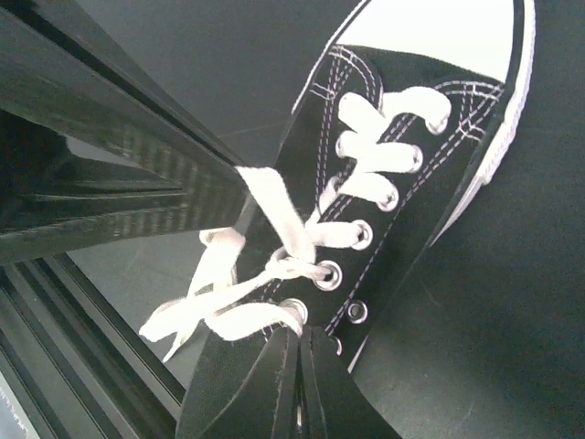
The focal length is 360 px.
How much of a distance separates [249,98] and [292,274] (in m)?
0.132

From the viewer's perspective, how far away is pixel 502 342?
0.468 ft

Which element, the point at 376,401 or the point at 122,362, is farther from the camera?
the point at 122,362

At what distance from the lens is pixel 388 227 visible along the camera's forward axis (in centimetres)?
12.3

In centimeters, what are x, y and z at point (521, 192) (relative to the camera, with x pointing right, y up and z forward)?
(9.7, 1.2, 14.8)

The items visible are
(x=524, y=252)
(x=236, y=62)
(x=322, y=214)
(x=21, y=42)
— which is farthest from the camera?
(x=236, y=62)

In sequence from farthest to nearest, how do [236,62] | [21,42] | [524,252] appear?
[236,62], [524,252], [21,42]

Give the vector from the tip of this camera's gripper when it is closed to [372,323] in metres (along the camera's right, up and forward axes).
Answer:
(0.029, -0.006, 0.040)

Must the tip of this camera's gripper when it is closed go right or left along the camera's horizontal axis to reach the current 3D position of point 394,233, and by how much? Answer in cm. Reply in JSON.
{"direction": "right", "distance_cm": 3.5}

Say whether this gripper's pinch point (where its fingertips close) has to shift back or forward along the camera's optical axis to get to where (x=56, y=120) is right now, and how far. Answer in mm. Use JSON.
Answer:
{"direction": "back", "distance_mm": 25}

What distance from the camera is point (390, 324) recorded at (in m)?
0.160

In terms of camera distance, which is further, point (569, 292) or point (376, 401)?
point (376, 401)

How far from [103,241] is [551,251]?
161mm

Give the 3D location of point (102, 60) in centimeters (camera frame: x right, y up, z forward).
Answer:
(-4.2, 3.6, 8.1)

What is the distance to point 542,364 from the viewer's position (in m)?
0.136

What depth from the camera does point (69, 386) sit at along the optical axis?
0.734ft

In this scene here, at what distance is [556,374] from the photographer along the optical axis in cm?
13.4

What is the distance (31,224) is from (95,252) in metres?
0.168

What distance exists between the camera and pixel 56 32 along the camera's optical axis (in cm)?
7.7

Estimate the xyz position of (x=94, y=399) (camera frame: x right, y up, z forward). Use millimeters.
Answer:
(-118, -108, 215)

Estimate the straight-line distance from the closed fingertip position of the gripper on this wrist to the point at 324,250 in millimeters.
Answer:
33

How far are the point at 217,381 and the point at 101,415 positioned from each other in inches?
4.37

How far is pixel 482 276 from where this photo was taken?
149mm

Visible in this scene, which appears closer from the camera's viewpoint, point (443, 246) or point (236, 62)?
point (443, 246)

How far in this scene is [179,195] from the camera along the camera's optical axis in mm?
92

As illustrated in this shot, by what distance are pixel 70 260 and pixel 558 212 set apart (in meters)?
0.281

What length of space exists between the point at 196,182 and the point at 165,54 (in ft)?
0.640
